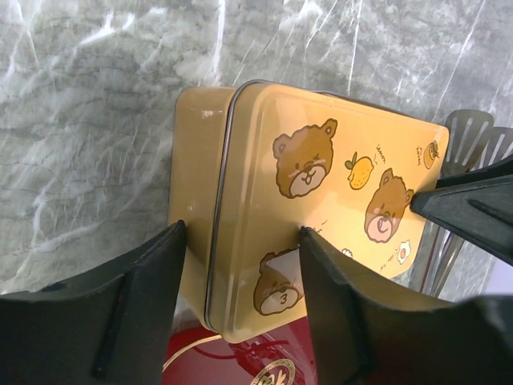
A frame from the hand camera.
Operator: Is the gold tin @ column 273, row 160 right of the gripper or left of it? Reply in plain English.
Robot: Relative to my fingers, the gold tin @ column 273, row 160 is on my right.
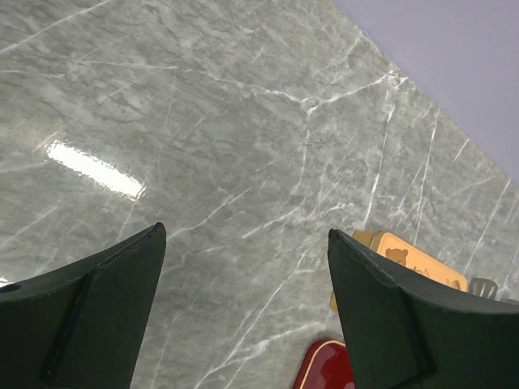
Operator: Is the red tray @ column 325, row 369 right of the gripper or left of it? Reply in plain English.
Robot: Relative to my fingers, the red tray @ column 325, row 369 is on my right.
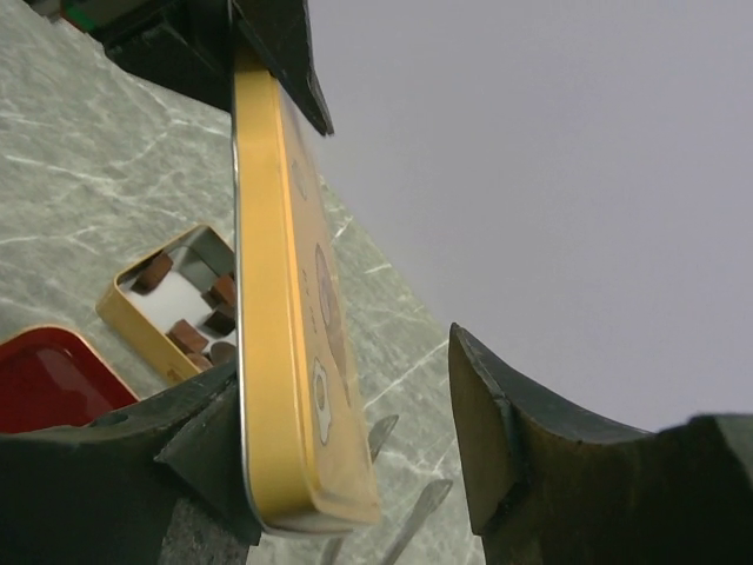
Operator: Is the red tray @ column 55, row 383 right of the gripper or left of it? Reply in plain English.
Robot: Relative to my fingers, the red tray @ column 55, row 383 is on my left.
